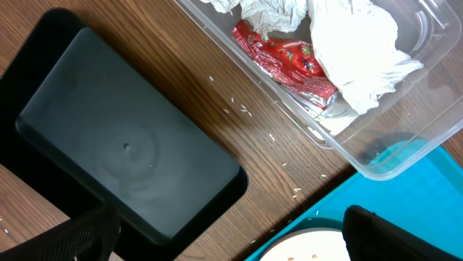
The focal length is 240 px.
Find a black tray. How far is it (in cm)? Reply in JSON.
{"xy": [68, 192], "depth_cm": 29.7}
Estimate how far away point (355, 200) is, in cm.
29.3
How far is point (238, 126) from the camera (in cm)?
28.4
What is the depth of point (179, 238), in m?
0.316
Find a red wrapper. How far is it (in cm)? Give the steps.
Pixel: (283, 56)
Edges: (238, 22), (336, 93)
Size in pixels = sqrt((336 - 238)^2 + (93 - 22)^2) = 121 px
True size: about 12.1 cm
Distance = focal length * true size / size in pixels = 240 * 12.1 / 121 = 24.0 cm
